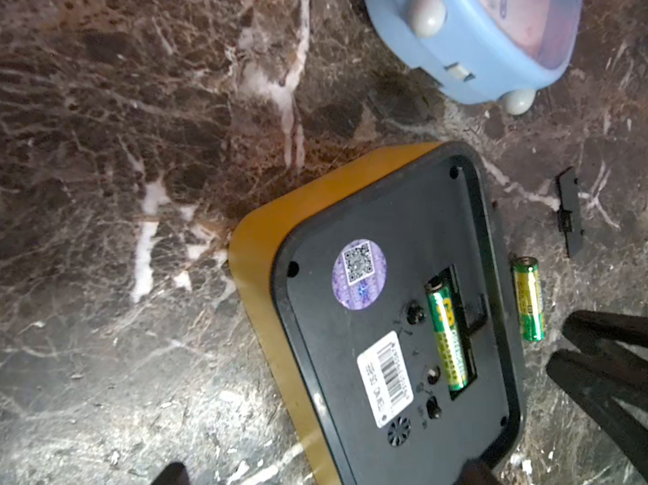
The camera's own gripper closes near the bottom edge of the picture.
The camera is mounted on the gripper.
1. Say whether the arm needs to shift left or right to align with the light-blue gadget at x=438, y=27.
right
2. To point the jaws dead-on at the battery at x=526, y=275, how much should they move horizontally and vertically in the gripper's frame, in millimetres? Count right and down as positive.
[118, 36]
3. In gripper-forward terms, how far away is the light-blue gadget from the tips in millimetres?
95
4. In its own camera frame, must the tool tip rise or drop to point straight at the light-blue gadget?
up
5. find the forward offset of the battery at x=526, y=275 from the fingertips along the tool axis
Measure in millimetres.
147
